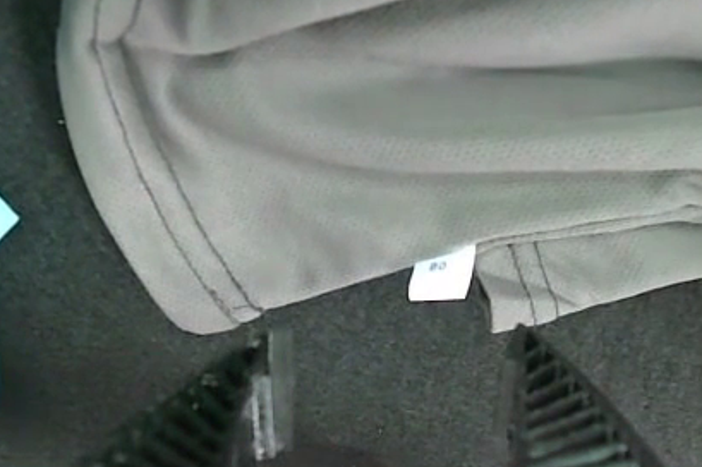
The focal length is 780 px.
Input: Before the grasp: does the small white tag at column 438, row 275 fit within a 3 cm grip aperture? Return JSON.
Output: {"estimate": true}
